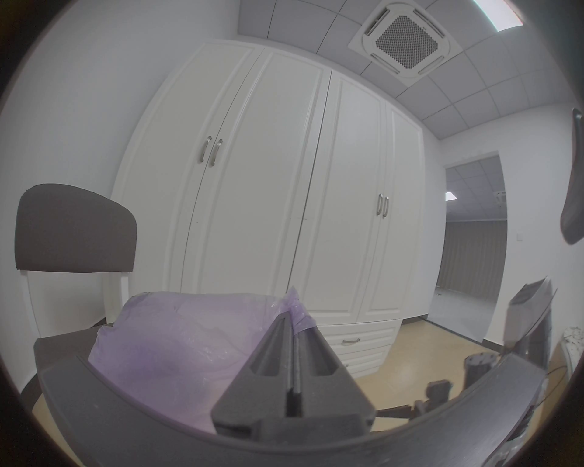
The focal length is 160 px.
Query: From where this photo was taken, how far away is the spot at pixel (342, 189)? [inches] No need to be exact.
Result: 26
Query: Depth reading at the spot at pixel (285, 169)? [inches] No need to be exact.
Result: 23
Query: Does the camera see the spot at pixel (349, 150) from a shorter distance than the spot at pixel (185, 226)?
Result: no
Query: How far does the camera sit from the spot at pixel (168, 209)? [inches] No need to be exact.
Result: 19
Query: The spot at pixel (204, 255) is less than 30 inches from camera, true?
Result: yes
Query: Now find how far the spot at pixel (204, 255) is from the spot at pixel (285, 169). [inches] No need to be exact.
Result: 17
Query: The spot at pixel (342, 189) and the spot at pixel (185, 226): distance? [inches] No need to be exact.
Result: 25
